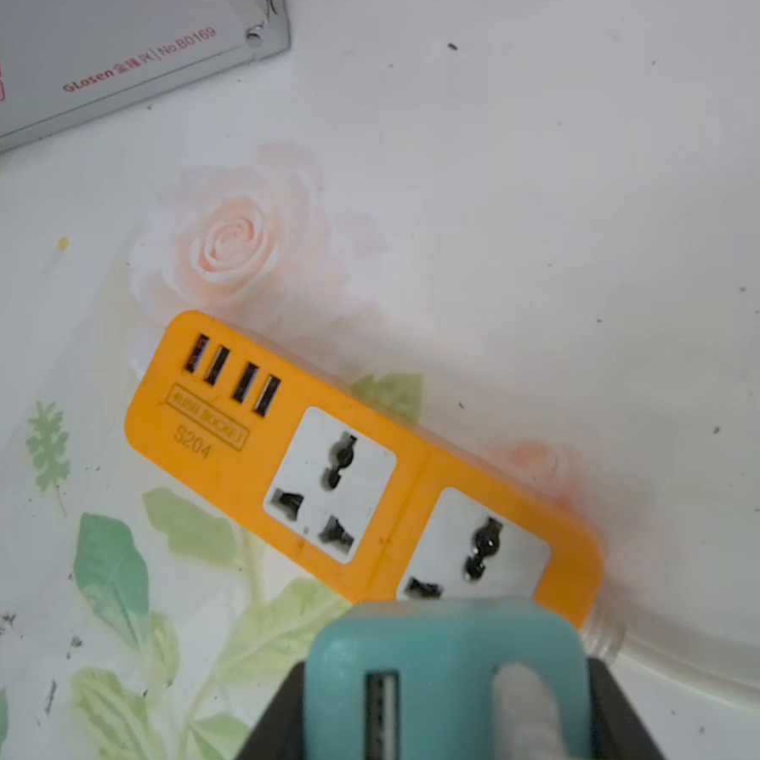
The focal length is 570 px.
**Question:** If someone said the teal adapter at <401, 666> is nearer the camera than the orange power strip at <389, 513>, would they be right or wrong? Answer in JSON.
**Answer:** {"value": "right"}

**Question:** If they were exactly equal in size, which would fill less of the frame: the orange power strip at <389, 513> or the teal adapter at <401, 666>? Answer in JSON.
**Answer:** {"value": "the orange power strip"}

